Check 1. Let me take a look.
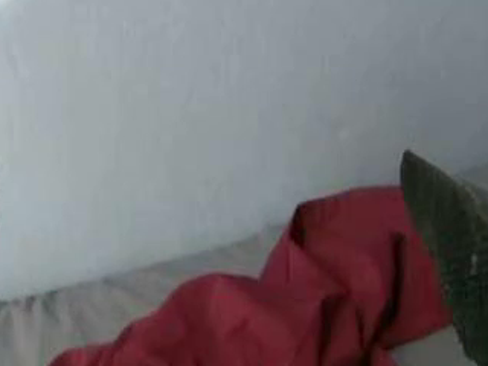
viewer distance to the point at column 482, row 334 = 4 inches.
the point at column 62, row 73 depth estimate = 24 inches.
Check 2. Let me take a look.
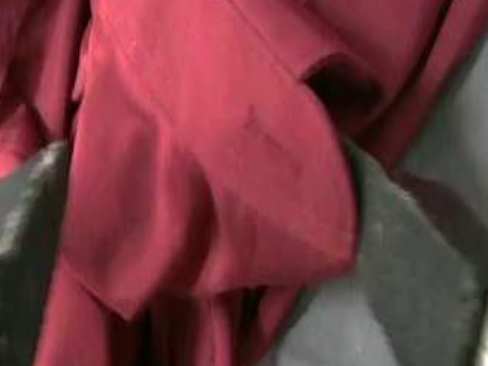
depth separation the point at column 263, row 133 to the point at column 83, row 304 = 1 inch.
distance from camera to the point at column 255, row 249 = 6 inches.
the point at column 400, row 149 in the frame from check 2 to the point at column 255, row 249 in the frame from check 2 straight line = 2 inches.
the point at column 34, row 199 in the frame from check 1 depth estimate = 28 inches.
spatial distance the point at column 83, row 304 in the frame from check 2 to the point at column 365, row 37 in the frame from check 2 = 4 inches.
